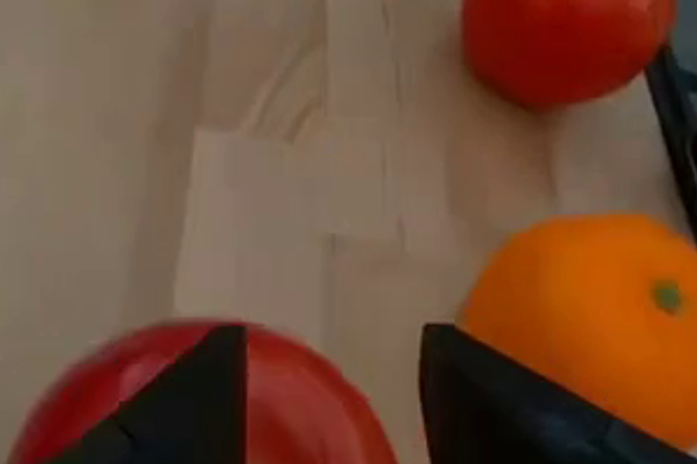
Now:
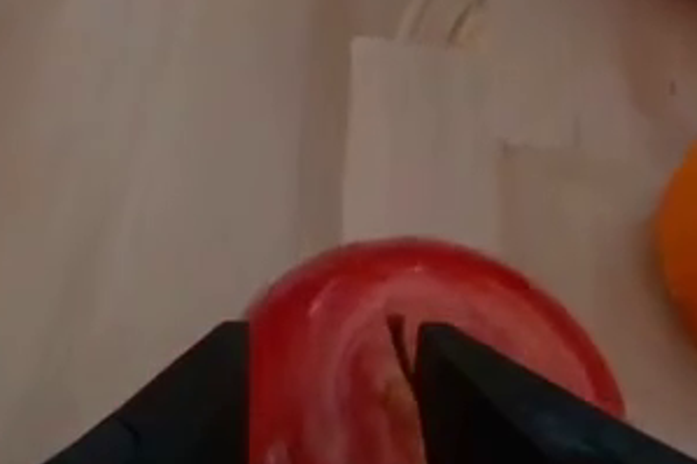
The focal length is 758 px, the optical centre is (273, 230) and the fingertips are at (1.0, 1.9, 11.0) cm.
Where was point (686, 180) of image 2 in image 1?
[488, 283]
